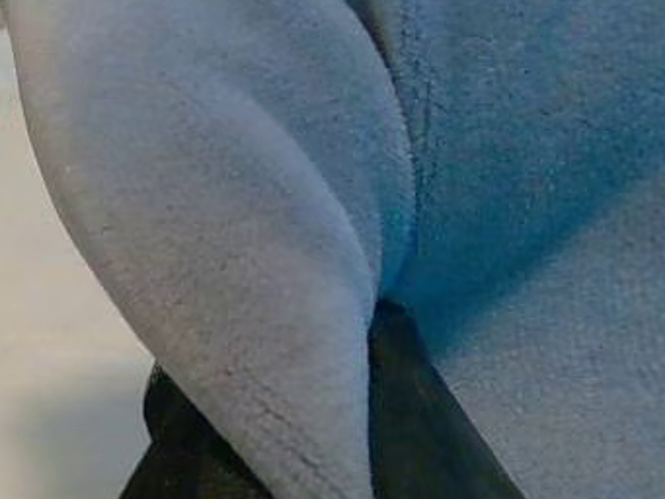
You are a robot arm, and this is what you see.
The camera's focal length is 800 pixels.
Estimate how far the spot at pixel (320,435) lies from the spot at pixel (353,402) in the physical scene. Give it in centimeters. -> 0.4
what is distance between the spot at pixel (227,61) and the spot at pixel (160,275)
Give it in centimeters. -> 2.2
Which of the spot at pixel (636,496) and the spot at pixel (353,402) is at the front, depth-wise? -> spot at pixel (353,402)
What distance separates the spot at pixel (213,2) from the spot at pixel (636,496)? Give it in centimeters. -> 6.7
Is the spot at pixel (160,275) in excess of 3 centimetres from the lens? Write 1 for yes and 0 for no. -> 1
